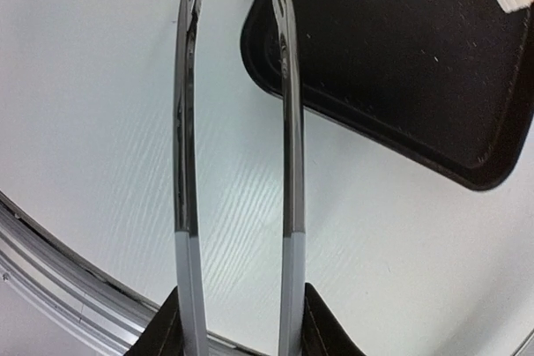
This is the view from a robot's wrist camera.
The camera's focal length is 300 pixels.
What's the along-axis gap between the gripper tips and the black tray at x=393, y=48? [centimeters] 15.3 centimetres
How far sideways must you move the gripper to be aligned with the black tray at x=393, y=48? [centimeters] 11.4 centimetres to the right
From the gripper's perspective, how far above or below its aim is the black tray at x=393, y=48? [centimeters] 6.4 centimetres up
